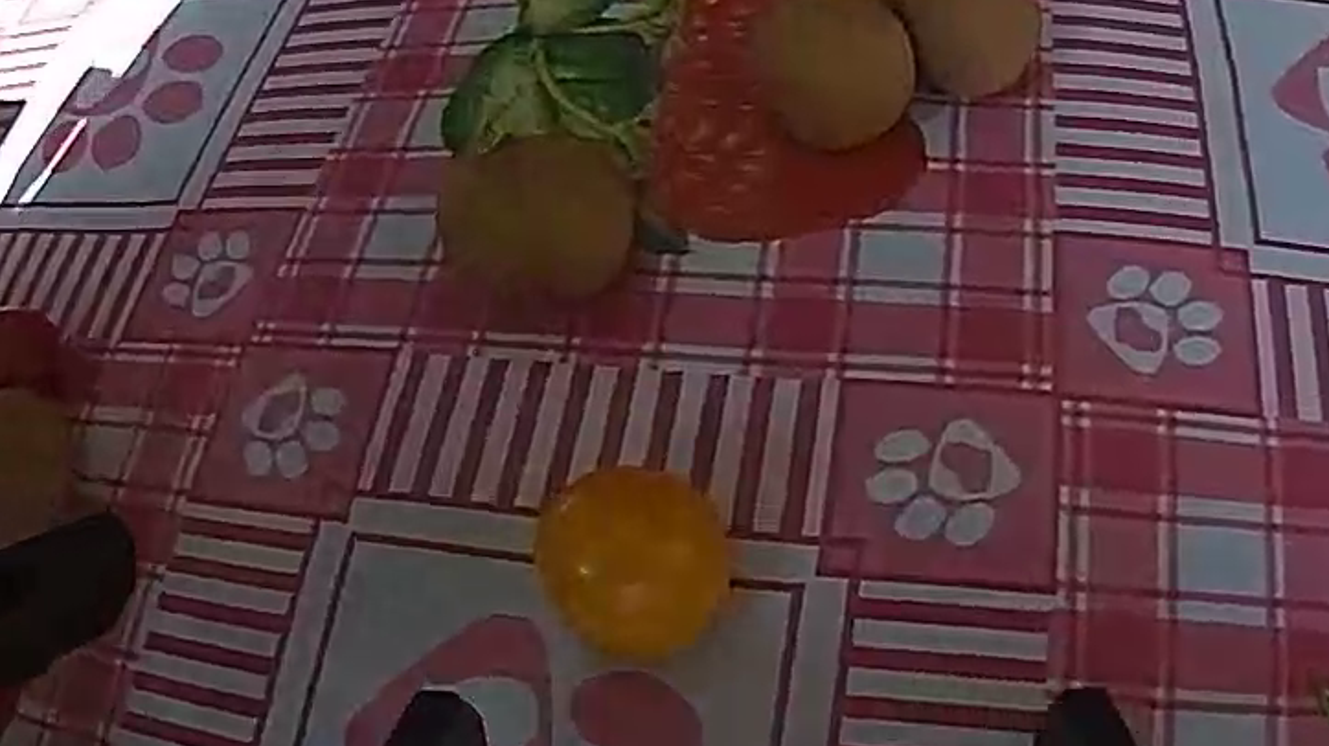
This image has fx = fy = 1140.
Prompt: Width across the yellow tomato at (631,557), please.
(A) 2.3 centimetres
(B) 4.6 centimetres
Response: A

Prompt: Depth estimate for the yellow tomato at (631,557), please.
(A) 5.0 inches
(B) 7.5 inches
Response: A

